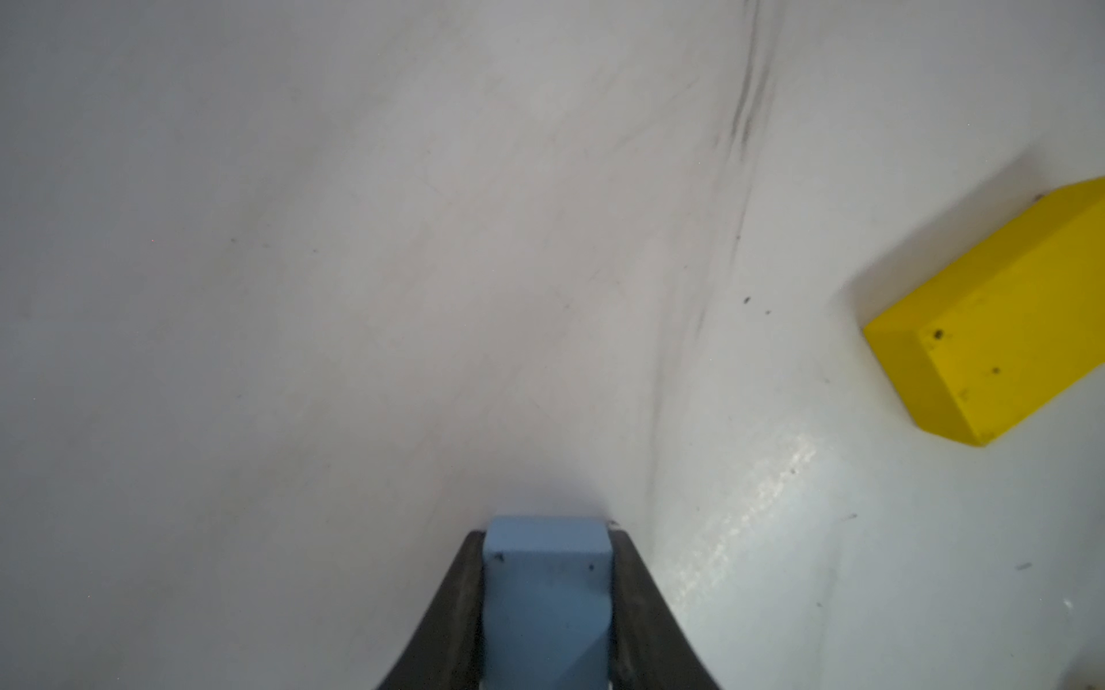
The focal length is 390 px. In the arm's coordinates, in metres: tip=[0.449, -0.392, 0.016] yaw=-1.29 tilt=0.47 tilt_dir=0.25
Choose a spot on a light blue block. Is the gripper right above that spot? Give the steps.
Light blue block: at (548, 604)
Going straight down, the gripper lands at: (548, 555)
Error right in the picture ≈ 0.000 m
Error up in the picture ≈ -0.002 m
Picture right, in the arm's axes = (cos(yaw), sin(yaw)) = (cos(-1.29), sin(-1.29)) = (0.277, -0.961)
Picture up, in the arm's axes = (-sin(yaw), cos(yaw)) = (0.961, 0.277)
Move = error right × picture right + error up × picture up = 0.000 × (0.277, -0.961) + (-0.002) × (0.961, 0.277) = (-0.002, -0.001) m
New position = tip + move = (0.449, -0.392) + (-0.002, -0.001) = (0.447, -0.393) m
Distance to move = √((-0.002)² + (-0.001)²) = 0.002 m
Lined up (within 0.02 m)? 0.002 < 0.02, so yes
